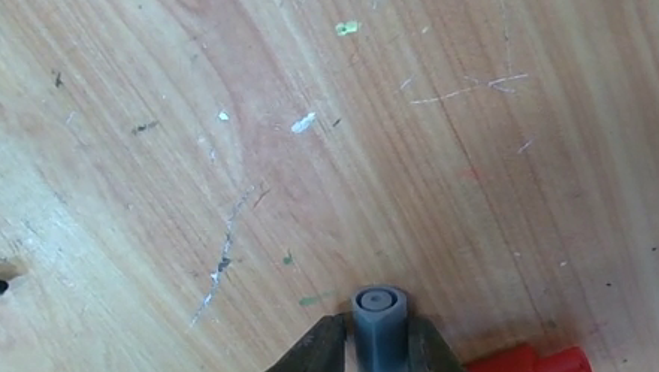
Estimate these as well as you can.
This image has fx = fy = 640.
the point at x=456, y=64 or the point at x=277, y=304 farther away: point at x=277, y=304
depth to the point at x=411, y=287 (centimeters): 14
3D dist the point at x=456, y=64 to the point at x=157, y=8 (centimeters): 6
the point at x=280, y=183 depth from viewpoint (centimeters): 14
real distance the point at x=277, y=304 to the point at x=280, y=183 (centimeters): 3
